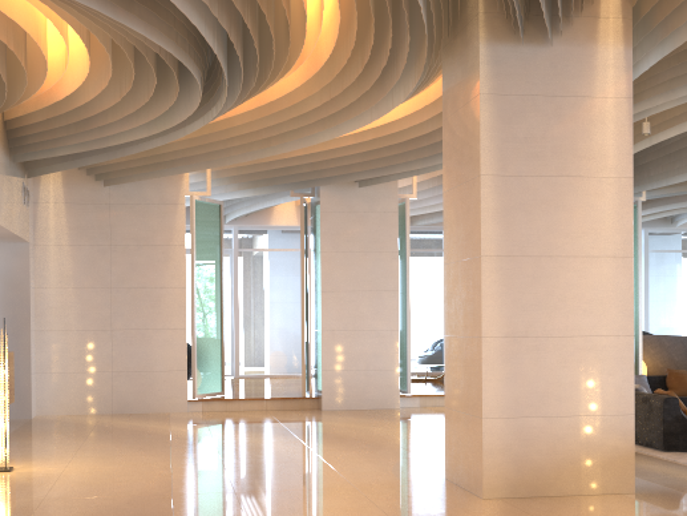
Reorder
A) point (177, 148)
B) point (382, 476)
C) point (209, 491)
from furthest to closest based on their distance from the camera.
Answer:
point (177, 148) > point (382, 476) > point (209, 491)

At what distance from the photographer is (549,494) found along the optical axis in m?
9.05

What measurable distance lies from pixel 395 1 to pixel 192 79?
2.34 m

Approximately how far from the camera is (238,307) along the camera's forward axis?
84.6 ft

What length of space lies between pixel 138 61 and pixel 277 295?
1375 cm

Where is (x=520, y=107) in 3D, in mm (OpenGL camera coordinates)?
(1373, 1166, -9192)

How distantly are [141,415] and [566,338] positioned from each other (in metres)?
10.1

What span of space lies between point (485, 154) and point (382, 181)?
8.99m

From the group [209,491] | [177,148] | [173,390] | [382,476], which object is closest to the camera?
[209,491]

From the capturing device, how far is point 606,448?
9.14m

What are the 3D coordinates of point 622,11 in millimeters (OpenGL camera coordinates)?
(2200, 1937, -9357)

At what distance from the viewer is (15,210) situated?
16.0 m

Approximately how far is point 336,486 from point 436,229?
56.4ft

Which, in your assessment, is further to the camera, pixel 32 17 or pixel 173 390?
pixel 173 390

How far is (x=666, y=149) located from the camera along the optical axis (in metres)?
17.5

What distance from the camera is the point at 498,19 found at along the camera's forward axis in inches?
362

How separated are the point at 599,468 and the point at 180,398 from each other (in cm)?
1037

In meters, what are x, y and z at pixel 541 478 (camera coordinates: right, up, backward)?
(1.54, -1.71, -9.05)

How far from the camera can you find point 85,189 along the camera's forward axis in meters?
18.4

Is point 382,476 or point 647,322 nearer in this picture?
point 382,476

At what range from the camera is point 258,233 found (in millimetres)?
26162

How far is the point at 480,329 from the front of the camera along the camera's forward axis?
9078mm

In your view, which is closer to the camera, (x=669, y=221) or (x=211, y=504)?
(x=211, y=504)
